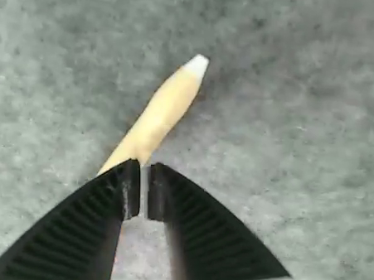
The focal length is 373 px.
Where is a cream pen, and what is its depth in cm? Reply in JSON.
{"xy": [165, 107], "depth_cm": 12.3}
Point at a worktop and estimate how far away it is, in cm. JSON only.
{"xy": [314, 37], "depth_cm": 11.7}
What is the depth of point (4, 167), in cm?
14.2
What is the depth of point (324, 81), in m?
0.12
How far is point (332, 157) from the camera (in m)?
0.14
